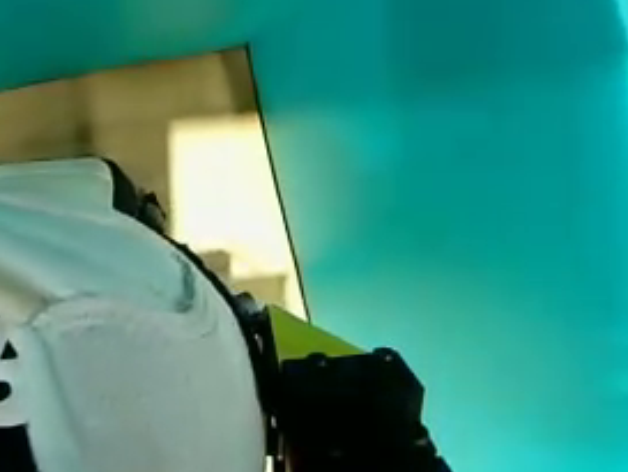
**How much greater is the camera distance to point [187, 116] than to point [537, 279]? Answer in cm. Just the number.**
7.0

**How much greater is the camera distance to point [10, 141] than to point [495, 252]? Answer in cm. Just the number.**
3.6

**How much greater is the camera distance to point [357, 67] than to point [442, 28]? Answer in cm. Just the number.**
2.8

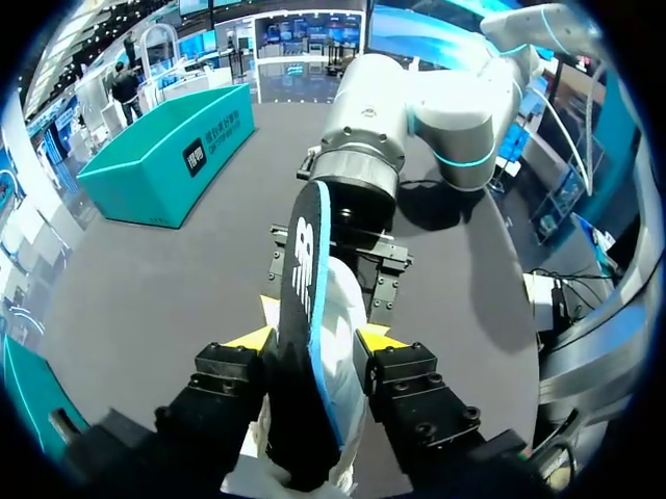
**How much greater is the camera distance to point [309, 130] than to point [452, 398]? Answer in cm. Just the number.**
45.6

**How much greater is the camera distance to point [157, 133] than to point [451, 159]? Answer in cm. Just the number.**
19.8

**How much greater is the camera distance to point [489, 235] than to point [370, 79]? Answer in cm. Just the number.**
12.5

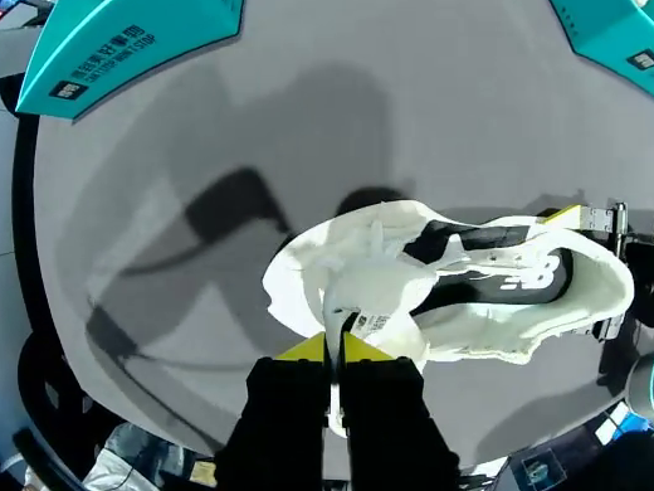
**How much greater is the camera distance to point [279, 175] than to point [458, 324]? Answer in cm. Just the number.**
4.6

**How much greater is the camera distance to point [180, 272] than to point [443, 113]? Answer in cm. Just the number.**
6.5

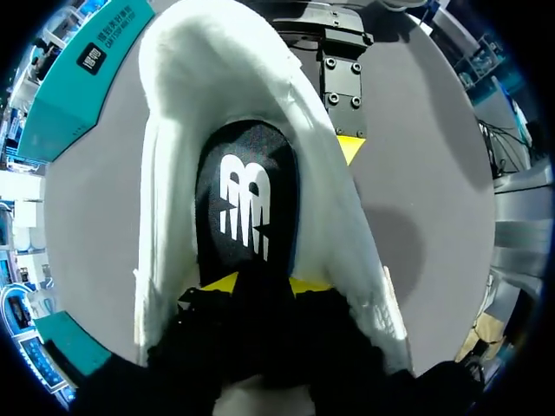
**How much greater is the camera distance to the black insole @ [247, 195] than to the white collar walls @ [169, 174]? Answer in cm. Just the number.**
3.8

